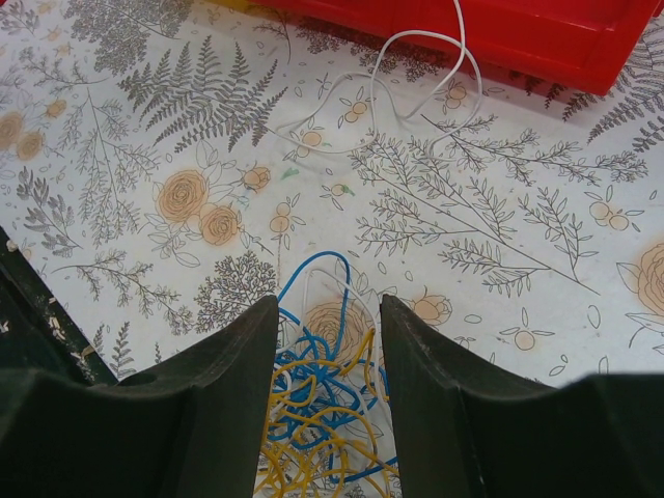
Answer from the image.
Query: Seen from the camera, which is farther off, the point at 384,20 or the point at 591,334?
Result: The point at 384,20.
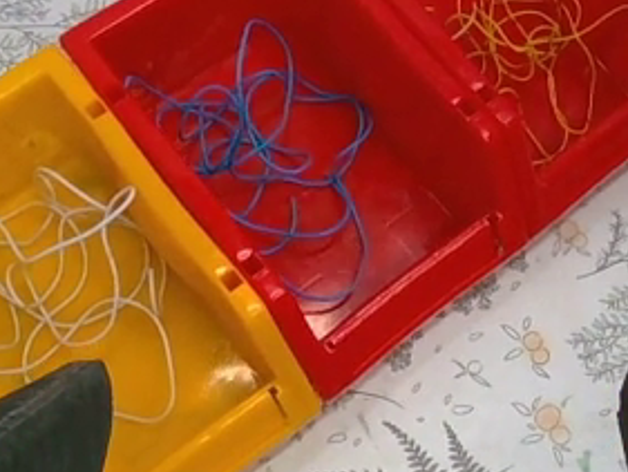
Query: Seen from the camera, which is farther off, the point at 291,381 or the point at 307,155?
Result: The point at 307,155.
